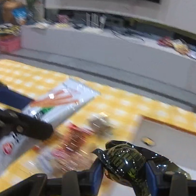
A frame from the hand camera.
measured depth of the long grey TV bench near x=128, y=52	160.7 cm
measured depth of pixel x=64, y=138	45.2 cm
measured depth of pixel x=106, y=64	177.4 cm
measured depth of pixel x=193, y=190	7.4 cm
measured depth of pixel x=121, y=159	12.9 cm
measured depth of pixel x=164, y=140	37.7 cm
